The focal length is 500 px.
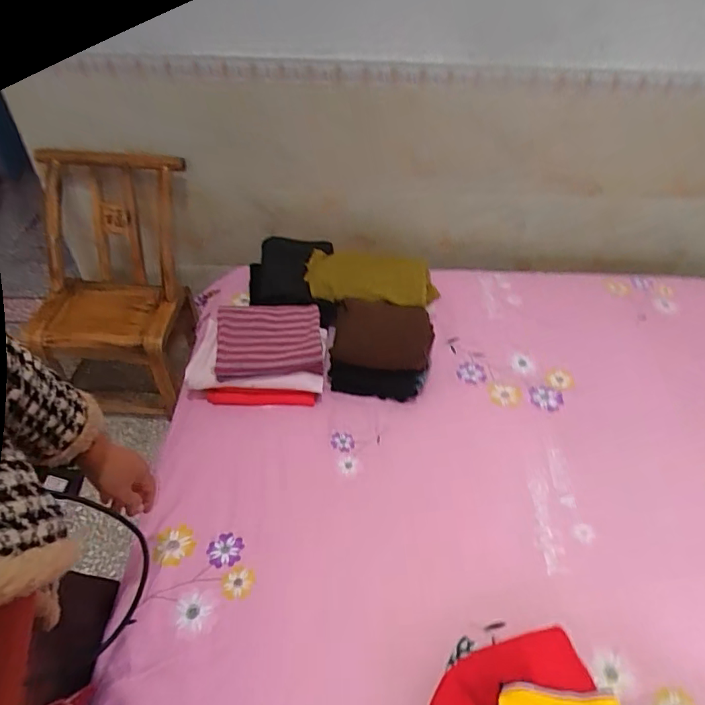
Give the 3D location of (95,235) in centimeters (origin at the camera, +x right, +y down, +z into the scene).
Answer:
(-78.7, -35.8, 154.0)

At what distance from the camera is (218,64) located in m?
1.08

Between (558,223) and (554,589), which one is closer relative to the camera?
(554,589)

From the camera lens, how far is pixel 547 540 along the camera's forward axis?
836mm

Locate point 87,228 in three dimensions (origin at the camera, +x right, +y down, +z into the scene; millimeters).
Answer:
(-813, -380, 1545)

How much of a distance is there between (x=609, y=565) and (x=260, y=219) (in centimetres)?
122.7

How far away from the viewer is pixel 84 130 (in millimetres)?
1417

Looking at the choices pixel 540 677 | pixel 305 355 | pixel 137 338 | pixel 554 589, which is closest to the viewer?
pixel 540 677

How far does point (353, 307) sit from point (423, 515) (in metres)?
0.44

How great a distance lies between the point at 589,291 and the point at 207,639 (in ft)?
3.64

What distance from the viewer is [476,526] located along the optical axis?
0.86 meters

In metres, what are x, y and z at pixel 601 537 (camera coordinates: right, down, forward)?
(0.411, 0.306, 0.833)

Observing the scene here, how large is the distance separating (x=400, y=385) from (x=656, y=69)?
1020mm

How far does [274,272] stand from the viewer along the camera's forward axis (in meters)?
1.21

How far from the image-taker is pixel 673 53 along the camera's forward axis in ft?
3.99

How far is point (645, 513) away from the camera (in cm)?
86.4

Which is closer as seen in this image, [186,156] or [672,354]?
[672,354]

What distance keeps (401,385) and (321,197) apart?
2.239 ft

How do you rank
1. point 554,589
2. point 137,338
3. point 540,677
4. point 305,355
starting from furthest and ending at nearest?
point 137,338 → point 305,355 → point 554,589 → point 540,677

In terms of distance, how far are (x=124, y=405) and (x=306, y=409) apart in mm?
809

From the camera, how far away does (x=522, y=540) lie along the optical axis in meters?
0.83

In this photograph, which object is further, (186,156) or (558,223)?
(558,223)

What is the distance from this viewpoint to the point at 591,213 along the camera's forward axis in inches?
61.11
